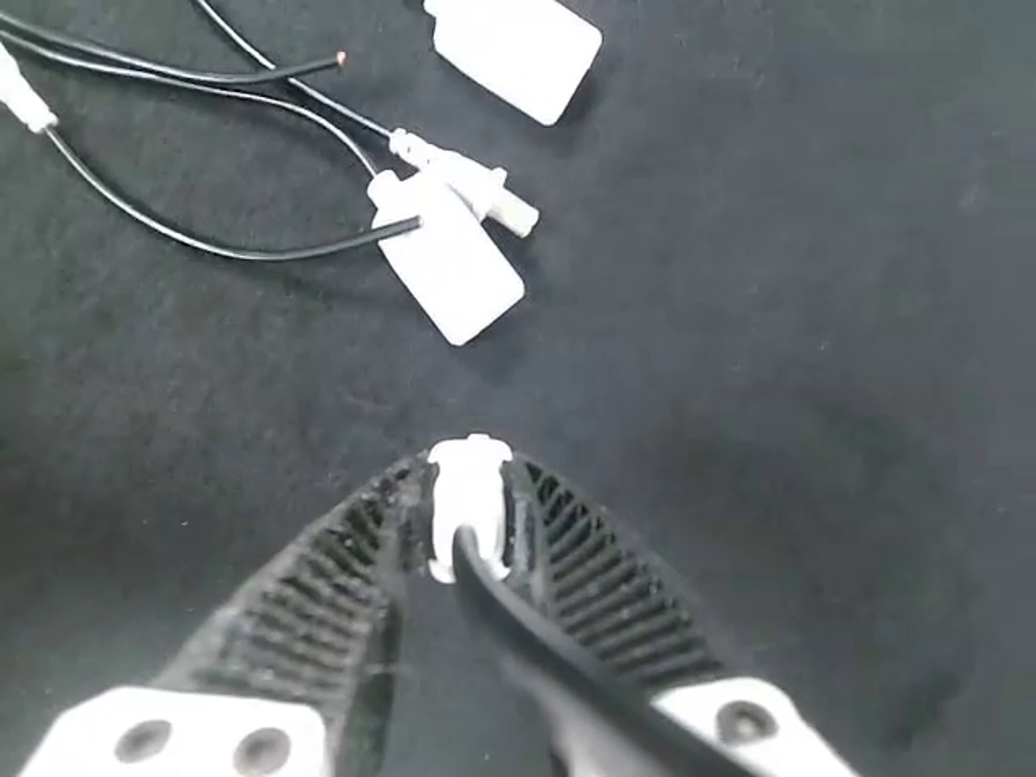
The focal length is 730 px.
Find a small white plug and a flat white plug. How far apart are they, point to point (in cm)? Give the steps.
Small white plug: at (476, 470), depth ≈ 12.6 cm
Flat white plug: at (449, 267), depth ≈ 22.3 cm
Offset in the image plane ≈ 5.4 cm
Depth offset = 22.3 − 12.6 = 9.7 cm
Straight-line distance = √(offset in the image plane² + depth offset²) = √(5.4² + 9.7²) = 11.1 cm
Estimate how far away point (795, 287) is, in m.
0.272
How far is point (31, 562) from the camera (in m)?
0.215
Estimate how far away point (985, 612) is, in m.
0.287
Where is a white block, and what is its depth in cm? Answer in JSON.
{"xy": [513, 49], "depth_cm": 23.3}
